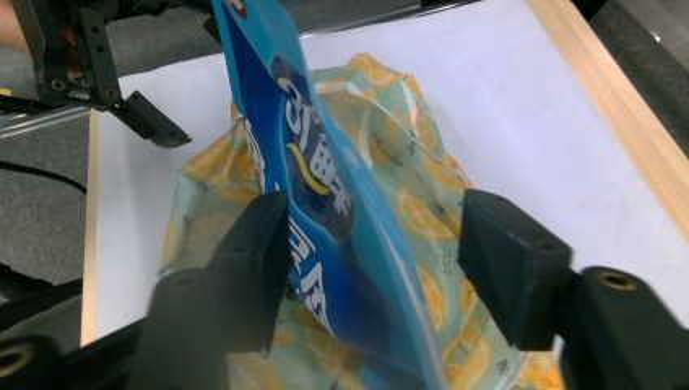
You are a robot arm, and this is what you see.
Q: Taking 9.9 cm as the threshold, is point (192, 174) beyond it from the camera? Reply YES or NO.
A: YES.
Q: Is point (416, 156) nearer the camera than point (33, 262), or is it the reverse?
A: Point (416, 156) is closest.
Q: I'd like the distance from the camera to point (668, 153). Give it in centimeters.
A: Maybe 35.3 cm.
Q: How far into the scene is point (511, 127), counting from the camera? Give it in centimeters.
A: It's about 35.1 cm away.
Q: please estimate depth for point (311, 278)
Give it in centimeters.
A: 15.0 cm.
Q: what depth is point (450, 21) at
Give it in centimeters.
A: Maybe 41.0 cm.
